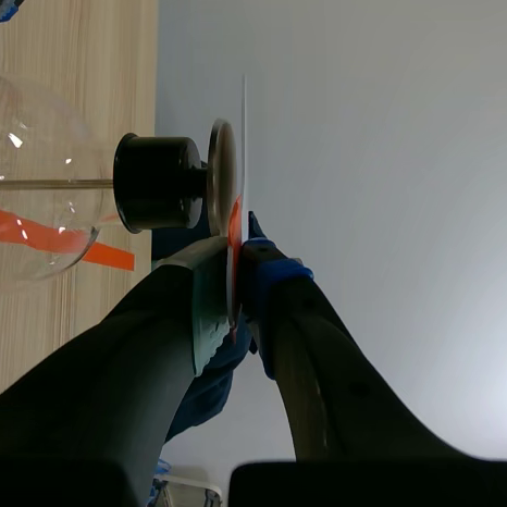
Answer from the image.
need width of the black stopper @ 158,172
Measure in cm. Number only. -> 3.3
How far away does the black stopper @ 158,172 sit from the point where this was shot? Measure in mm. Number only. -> 153
